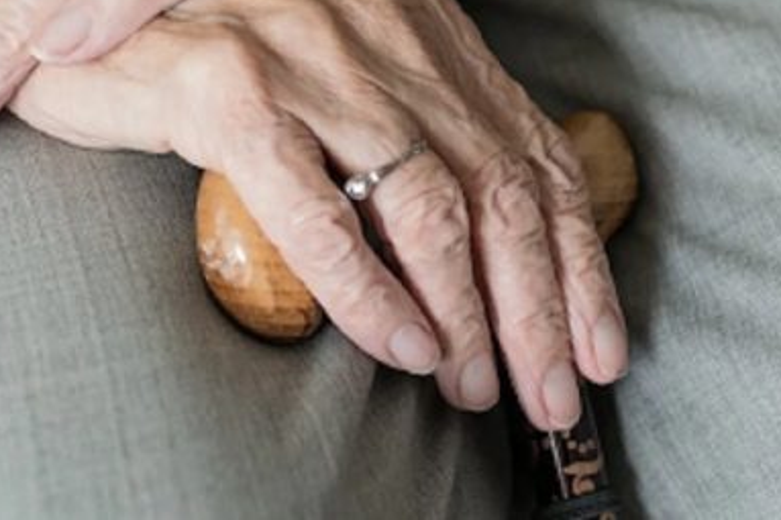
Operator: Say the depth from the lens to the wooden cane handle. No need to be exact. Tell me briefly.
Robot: Close to 22 inches.
